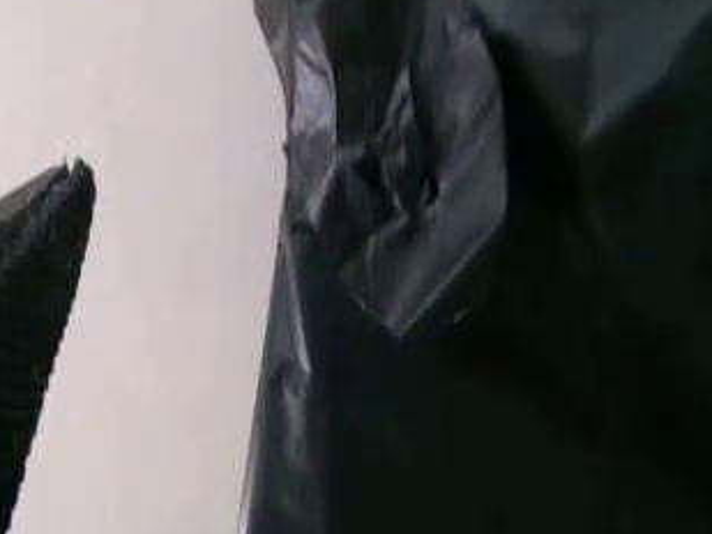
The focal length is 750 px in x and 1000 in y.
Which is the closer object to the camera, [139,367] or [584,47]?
[584,47]

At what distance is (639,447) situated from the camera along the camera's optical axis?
168mm

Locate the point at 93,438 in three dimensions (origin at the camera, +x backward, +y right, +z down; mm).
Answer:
(-387, -136, 66)

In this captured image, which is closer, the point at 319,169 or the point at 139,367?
the point at 319,169

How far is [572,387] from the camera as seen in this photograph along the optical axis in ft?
0.55

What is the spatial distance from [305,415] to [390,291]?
36 millimetres

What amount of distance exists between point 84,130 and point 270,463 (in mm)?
180

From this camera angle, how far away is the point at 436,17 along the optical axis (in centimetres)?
16.0

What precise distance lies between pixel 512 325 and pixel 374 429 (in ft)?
0.12

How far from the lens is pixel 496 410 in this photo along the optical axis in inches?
6.83

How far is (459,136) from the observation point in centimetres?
15.7

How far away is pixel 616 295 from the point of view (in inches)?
6.25

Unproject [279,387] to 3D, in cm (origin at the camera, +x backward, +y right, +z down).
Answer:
(-18.8, -1.9, 2.2)

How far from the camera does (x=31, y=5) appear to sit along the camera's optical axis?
0.32 metres

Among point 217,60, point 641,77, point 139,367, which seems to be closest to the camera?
point 641,77

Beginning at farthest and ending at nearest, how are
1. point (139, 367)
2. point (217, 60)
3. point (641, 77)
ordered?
1. point (139, 367)
2. point (217, 60)
3. point (641, 77)

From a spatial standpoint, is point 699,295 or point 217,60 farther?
point 217,60

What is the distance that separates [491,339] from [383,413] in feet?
0.10

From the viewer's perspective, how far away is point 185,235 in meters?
0.30

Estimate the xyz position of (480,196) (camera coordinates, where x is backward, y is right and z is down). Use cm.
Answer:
(-15.4, 2.5, -1.1)

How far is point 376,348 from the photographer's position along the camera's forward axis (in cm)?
17.8

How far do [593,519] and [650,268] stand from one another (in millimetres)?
47

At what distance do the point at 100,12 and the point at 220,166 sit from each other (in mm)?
72
